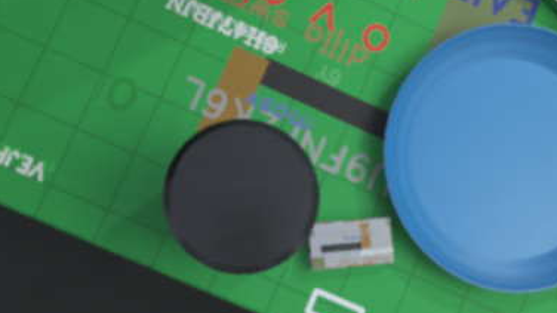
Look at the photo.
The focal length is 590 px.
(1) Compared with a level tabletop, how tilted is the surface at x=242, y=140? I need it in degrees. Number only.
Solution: 0
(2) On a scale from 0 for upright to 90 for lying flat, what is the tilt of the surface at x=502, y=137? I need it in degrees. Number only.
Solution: 90
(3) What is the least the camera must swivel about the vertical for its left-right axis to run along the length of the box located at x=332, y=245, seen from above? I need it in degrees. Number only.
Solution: 5
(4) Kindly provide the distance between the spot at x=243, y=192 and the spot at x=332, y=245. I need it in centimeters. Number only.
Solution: 12
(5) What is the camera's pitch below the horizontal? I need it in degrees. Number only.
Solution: 82
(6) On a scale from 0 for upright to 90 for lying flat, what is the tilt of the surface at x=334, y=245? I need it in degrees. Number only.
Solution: 90
